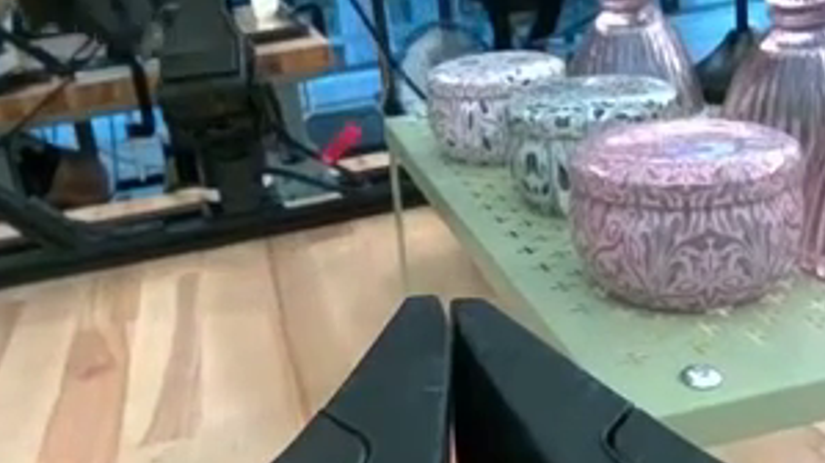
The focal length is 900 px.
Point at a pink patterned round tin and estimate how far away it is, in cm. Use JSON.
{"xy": [688, 183], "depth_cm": 22.6}
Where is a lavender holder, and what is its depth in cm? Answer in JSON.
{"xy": [473, 84], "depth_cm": 39.6}
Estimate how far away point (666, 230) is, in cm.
23.1
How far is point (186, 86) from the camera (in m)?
0.69
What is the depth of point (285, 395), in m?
0.50
